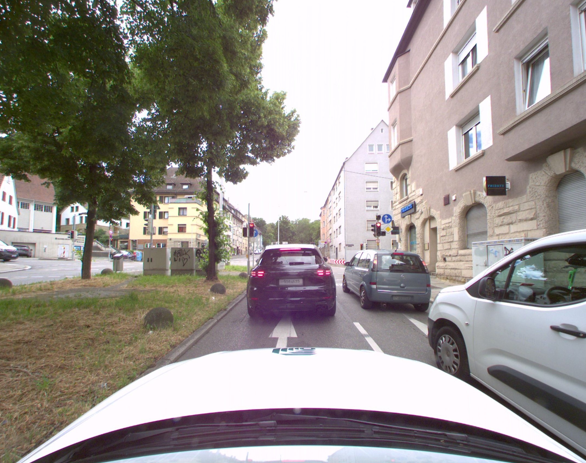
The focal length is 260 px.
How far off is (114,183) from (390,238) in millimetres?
33385

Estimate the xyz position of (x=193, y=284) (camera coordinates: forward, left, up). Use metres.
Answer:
(8.97, 3.43, -1.80)

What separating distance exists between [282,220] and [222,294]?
183 feet

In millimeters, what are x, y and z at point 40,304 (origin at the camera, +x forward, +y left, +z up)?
(4678, 4585, -1317)

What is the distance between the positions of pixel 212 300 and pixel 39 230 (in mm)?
60542

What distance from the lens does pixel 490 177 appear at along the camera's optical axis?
8623 millimetres

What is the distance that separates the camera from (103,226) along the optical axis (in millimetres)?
62592

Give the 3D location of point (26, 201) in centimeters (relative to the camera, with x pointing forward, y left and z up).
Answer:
(4661, 4696, 505)

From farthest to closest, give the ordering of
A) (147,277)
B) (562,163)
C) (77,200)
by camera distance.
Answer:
(147,277) → (77,200) → (562,163)

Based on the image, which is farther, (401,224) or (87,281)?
(401,224)

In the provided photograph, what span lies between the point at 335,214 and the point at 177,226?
2801 cm

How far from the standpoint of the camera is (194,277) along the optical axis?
1046 centimetres

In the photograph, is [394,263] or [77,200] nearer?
[394,263]

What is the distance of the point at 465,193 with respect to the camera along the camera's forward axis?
1060cm

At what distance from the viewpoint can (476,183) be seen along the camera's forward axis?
33.4 ft

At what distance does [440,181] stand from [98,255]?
1884 inches

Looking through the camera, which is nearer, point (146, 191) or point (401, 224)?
point (146, 191)

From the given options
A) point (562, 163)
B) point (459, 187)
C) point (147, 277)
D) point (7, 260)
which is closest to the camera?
point (562, 163)

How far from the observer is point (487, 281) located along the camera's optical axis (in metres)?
2.54

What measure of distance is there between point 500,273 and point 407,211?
1445 centimetres

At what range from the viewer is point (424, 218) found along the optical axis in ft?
46.7

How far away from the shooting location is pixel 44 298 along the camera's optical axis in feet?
17.4

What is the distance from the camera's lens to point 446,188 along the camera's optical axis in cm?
1223
